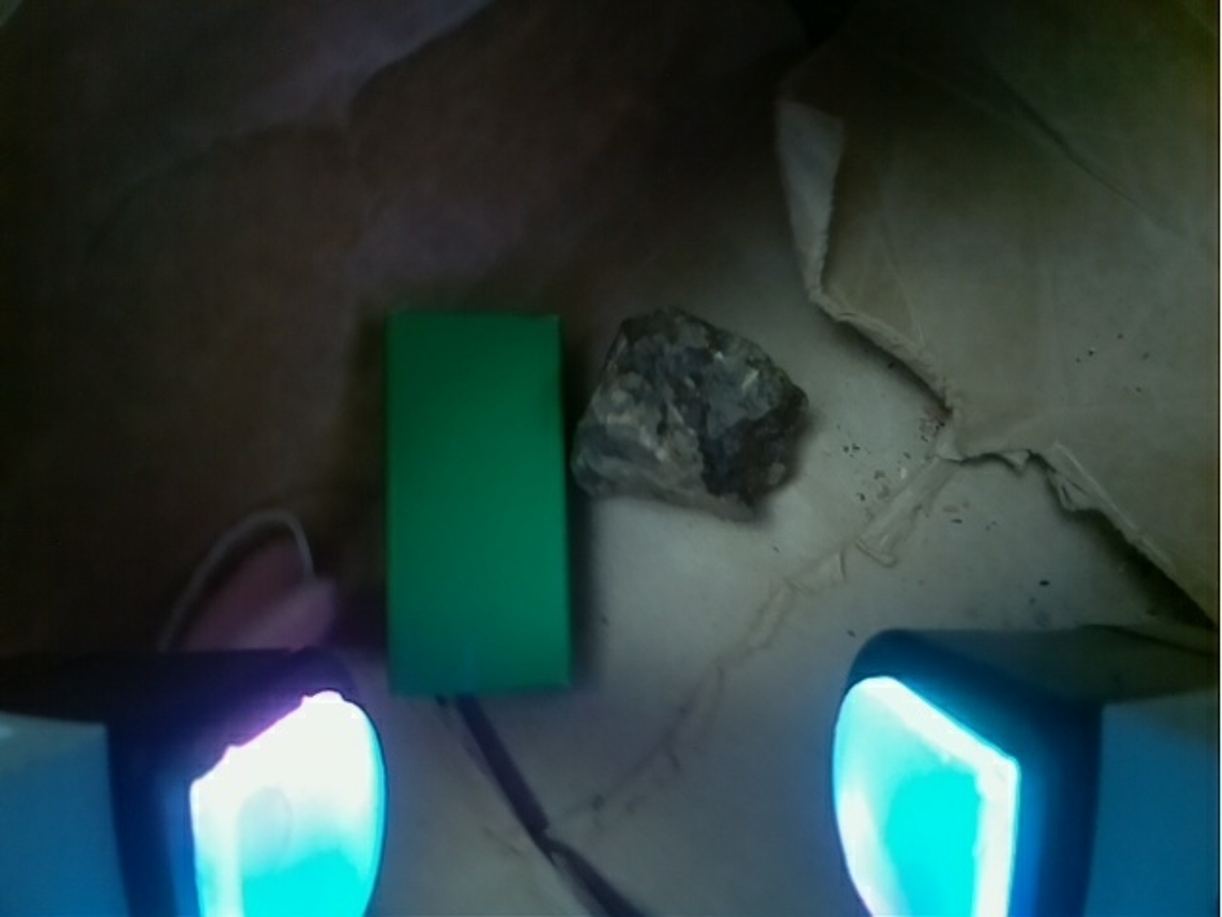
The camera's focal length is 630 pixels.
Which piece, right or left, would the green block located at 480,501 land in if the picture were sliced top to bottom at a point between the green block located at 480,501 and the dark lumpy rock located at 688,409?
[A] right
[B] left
B
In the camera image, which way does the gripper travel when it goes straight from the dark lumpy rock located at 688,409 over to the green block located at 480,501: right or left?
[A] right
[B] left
B
